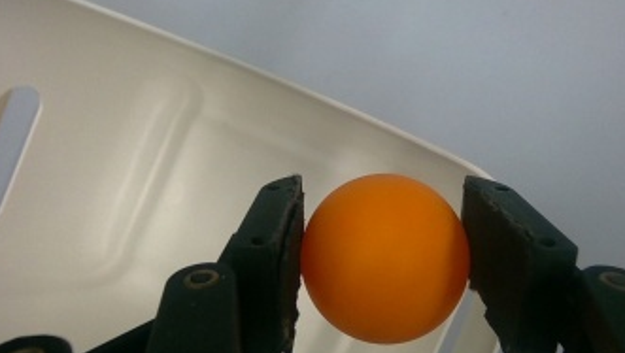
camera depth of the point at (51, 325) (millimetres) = 286
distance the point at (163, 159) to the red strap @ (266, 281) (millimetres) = not found
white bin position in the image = (119, 167)
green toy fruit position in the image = can't see any green toy fruit
